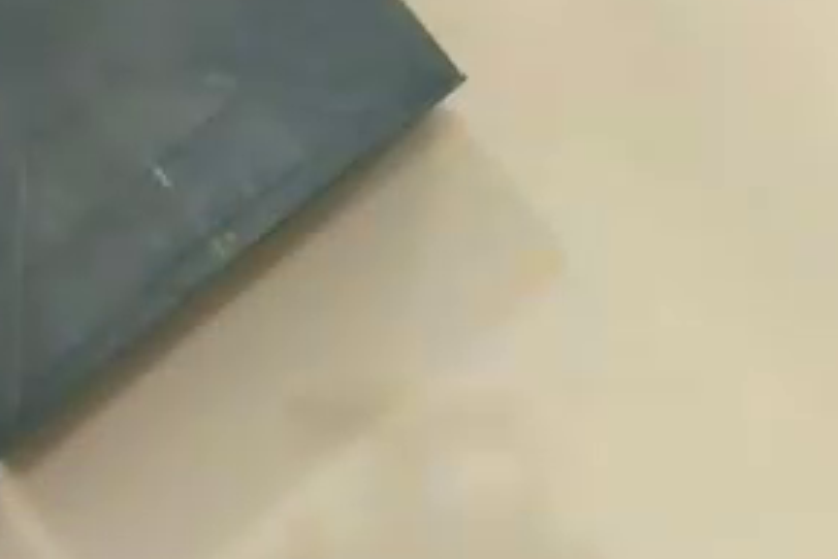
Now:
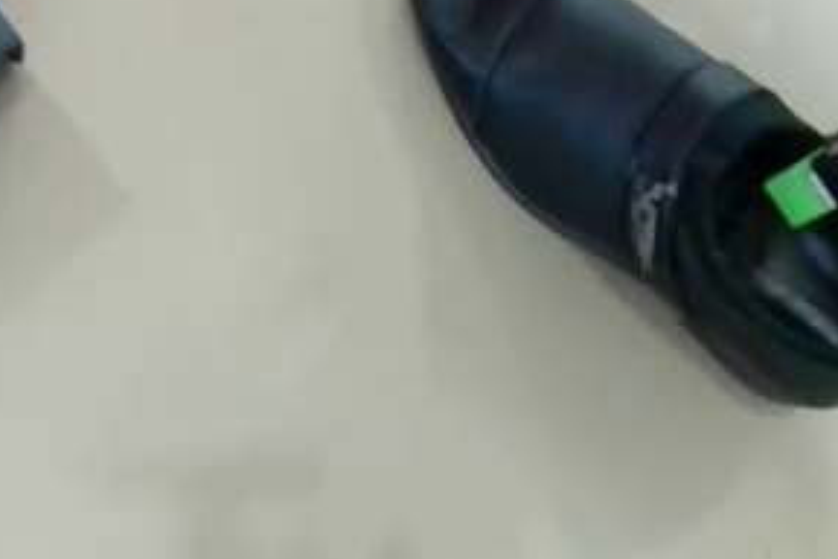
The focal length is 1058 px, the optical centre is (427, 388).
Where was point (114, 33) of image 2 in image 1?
[537, 67]
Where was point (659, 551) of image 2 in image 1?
out of view
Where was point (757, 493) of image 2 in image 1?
out of view
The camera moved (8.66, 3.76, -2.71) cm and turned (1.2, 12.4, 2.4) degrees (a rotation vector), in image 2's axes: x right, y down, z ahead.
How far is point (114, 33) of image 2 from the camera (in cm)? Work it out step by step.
In image 1: (537, 67)
Lens distortion: too large to triangulate
Estimated depth ≈ 42.9 cm
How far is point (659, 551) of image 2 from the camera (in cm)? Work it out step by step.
In image 1: out of view, so can't triangulate
Estimated depth ≈ 45.0 cm
